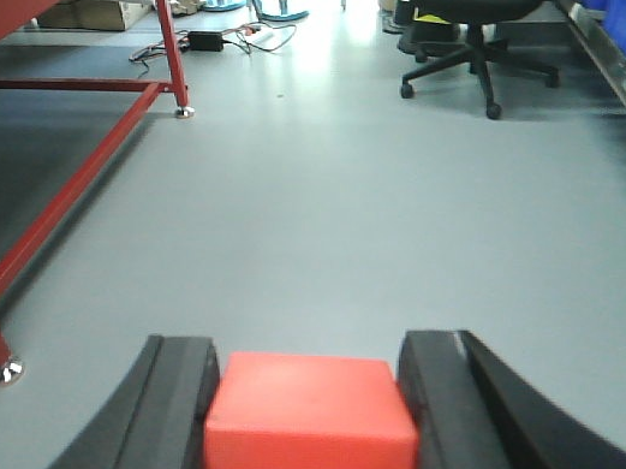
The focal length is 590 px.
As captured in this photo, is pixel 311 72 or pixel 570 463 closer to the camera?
pixel 570 463

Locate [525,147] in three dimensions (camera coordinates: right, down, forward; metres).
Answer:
(0.740, -0.306, 2.074)

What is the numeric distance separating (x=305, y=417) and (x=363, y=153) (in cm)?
203.3

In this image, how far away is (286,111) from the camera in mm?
2382

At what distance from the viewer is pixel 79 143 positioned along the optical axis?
87.90 inches

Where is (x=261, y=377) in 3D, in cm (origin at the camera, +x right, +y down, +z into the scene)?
(-0.9, 2.5, 10.5)

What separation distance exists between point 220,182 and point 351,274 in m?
0.633

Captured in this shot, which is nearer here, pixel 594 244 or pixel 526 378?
pixel 526 378

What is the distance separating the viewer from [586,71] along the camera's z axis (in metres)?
2.529

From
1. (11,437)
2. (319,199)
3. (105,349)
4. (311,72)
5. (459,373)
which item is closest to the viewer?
(459,373)

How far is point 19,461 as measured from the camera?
121.8 centimetres

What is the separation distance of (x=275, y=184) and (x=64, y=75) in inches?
57.84

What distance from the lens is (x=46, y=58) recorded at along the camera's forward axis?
2967 mm

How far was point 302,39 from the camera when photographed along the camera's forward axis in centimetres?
301.5

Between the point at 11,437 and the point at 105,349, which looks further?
the point at 105,349

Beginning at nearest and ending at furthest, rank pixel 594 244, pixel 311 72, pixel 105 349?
pixel 105 349
pixel 594 244
pixel 311 72

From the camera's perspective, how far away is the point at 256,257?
5.482 feet

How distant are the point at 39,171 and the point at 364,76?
139.4 centimetres

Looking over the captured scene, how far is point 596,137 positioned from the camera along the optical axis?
2.104 metres

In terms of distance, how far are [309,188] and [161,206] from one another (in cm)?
48.1

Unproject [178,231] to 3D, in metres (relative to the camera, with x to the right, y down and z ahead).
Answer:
(-0.407, -0.011, 1.784)

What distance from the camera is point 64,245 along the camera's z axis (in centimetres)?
175.1

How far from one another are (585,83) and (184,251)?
178.6cm
